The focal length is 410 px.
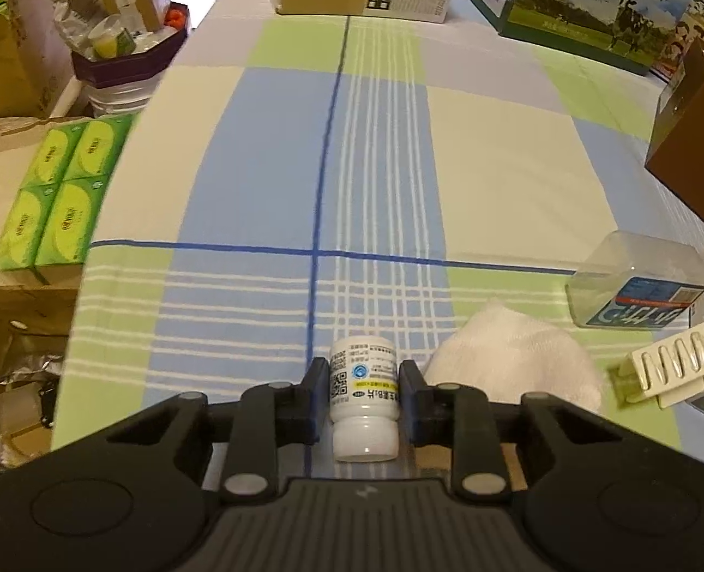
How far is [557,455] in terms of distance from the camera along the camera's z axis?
6.5cm

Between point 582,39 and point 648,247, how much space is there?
14.92 inches

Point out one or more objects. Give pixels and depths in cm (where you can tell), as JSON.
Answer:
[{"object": "white slotted holder", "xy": [689, 359], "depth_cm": 16.0}, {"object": "small white pill bottle", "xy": [362, 397], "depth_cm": 13.6}, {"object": "clear plastic case", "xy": [639, 282]}, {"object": "white rolled cloth", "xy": [515, 359], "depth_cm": 15.4}]

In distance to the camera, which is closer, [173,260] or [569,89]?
[173,260]

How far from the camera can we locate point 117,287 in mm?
186

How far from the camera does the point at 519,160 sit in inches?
10.77

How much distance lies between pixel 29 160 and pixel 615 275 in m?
0.860

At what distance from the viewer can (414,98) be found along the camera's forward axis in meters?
0.291

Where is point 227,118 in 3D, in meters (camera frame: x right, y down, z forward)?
(-0.086, -0.114, 0.254)

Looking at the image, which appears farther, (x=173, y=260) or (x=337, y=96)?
(x=337, y=96)

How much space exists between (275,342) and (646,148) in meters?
0.405

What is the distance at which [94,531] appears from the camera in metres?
0.043

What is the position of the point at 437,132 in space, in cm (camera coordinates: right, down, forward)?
(6.1, -11.1, 27.4)

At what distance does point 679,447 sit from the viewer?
0.175 meters

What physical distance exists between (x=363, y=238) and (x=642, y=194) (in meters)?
0.261

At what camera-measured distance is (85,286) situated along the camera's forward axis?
0.602 feet

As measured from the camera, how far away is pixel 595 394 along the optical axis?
13.5 cm

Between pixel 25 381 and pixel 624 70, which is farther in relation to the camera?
pixel 624 70
